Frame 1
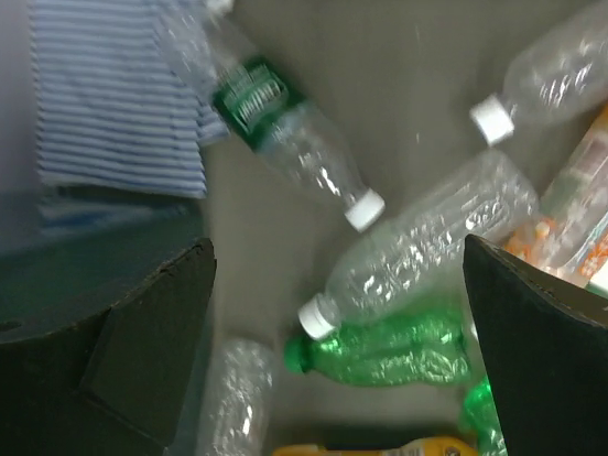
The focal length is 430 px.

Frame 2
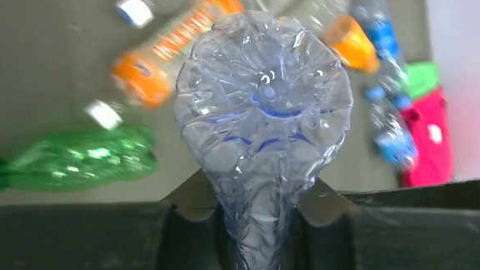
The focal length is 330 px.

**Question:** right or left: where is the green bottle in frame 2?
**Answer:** Left.

